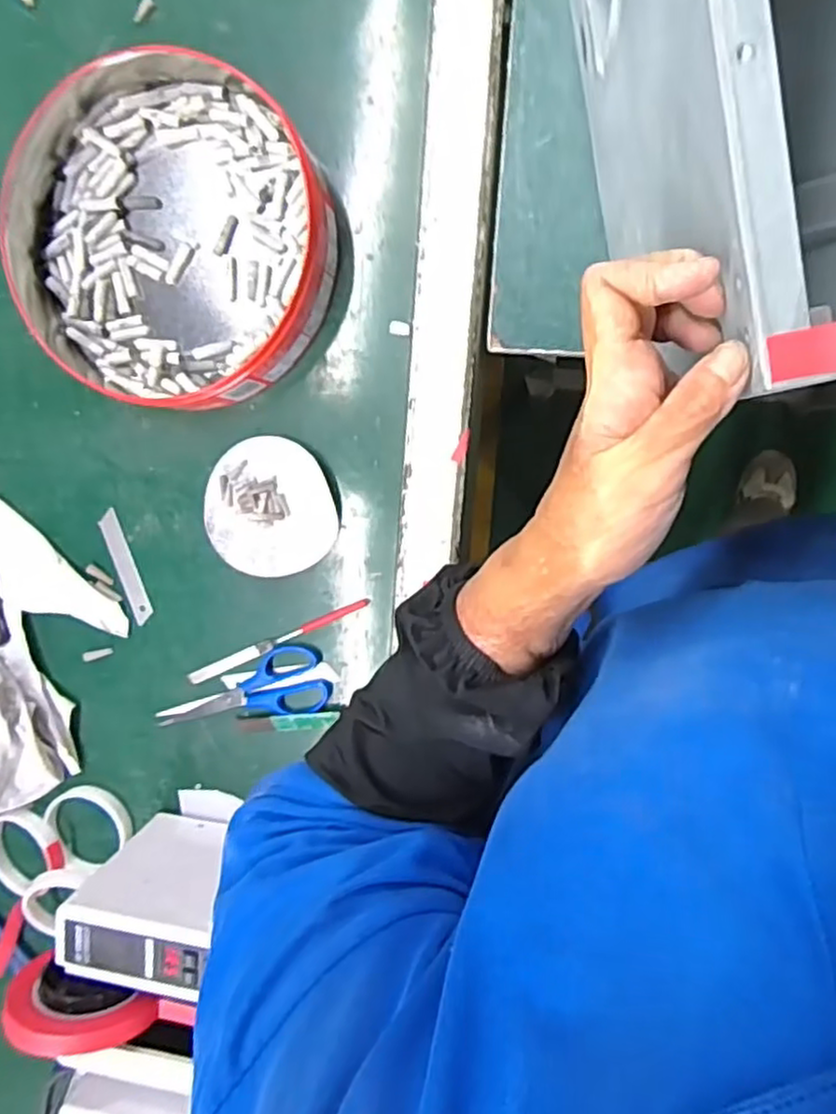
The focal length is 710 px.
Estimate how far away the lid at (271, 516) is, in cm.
60.3
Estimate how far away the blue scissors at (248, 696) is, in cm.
63.8
